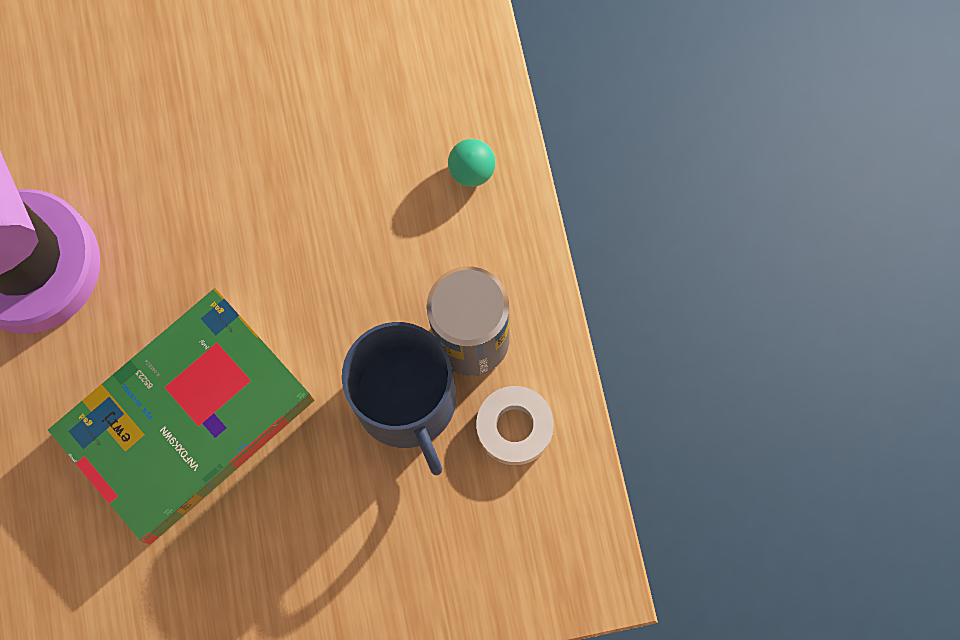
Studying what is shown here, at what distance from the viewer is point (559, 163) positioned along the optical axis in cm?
207.2

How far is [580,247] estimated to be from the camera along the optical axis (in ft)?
6.690

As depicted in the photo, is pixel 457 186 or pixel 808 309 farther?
pixel 808 309

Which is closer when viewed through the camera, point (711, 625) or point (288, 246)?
point (288, 246)

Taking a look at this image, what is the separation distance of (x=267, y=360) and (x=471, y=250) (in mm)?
207

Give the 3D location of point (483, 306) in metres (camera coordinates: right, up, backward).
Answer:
(0.003, 0.011, -1.105)

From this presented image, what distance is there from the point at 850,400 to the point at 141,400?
1135 millimetres

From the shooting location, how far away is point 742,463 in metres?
1.956

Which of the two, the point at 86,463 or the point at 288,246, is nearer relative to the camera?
the point at 86,463

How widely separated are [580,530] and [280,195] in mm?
403

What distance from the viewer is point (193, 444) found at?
1.174m

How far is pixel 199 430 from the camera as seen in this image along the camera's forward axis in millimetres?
1177

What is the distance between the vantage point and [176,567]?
1.181 m

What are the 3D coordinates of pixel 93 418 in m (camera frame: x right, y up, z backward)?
(-0.329, -0.084, -1.182)

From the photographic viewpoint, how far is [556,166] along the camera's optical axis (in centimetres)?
207.1

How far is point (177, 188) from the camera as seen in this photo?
1.265m

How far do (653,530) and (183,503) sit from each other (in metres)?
0.925
